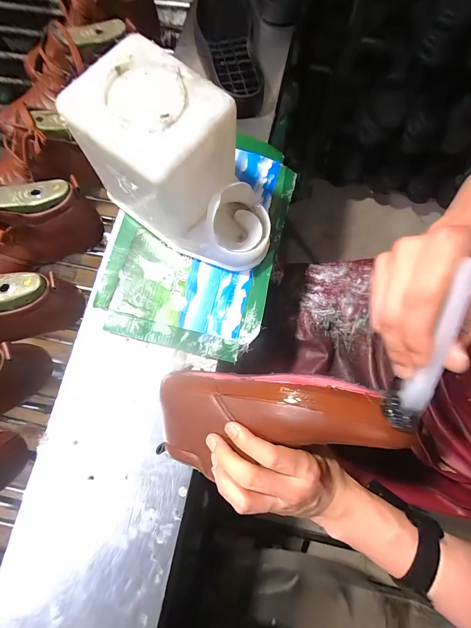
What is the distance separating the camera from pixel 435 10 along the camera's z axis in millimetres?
772

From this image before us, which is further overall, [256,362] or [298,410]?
[256,362]

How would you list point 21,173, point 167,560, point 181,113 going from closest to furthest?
point 181,113, point 167,560, point 21,173

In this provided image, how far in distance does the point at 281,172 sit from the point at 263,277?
0.20 meters

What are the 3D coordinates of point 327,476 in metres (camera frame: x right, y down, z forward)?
(0.095, 0.169, 0.283)

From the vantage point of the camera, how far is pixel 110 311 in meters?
0.39

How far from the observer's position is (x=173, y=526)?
1.160ft

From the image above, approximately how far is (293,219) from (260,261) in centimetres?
92.9

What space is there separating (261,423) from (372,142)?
1104 mm

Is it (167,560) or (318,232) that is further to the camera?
(318,232)

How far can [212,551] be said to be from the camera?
55.6 cm

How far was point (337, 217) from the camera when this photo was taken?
1252 mm

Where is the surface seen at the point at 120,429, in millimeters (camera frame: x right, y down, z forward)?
(-160, 161, 378)

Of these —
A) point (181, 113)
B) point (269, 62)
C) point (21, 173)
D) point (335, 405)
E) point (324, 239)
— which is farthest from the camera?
point (324, 239)

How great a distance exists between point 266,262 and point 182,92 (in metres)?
0.22

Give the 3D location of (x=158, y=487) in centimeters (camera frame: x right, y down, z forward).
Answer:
(-10.3, 23.2, 36.3)

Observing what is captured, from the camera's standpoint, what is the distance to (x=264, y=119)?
1.573 ft

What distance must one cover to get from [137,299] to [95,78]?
0.818 feet

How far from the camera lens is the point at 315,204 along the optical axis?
1.24 metres

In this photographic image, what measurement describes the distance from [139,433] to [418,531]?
0.34 m

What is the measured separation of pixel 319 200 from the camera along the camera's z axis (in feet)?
4.10

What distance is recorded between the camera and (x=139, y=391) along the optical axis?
1.258ft

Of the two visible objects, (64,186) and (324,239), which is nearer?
(64,186)
